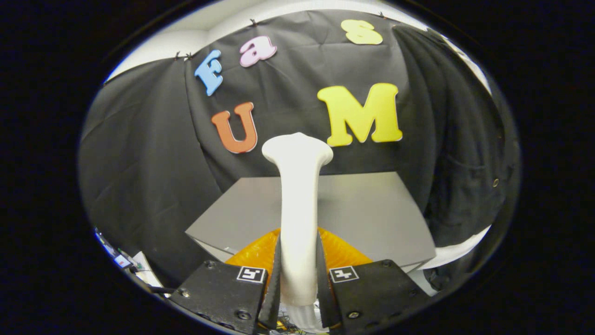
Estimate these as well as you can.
* **the grey table located at [372, 209] z distance from camera (metres):** 0.285
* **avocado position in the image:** no avocado in this image
* **estimated depth of the spot at pixel [255, 140] (metres):** 0.772
